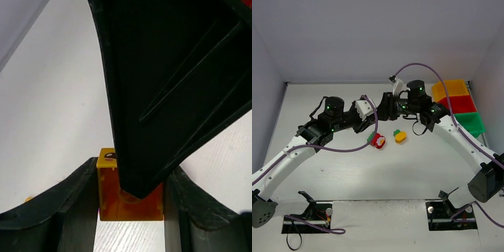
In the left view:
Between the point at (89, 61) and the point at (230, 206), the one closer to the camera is the point at (230, 206).
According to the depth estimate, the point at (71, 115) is 506 millimetres from the camera.
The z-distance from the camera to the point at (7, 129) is 534 millimetres.
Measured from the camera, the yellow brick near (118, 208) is 133 millimetres away.
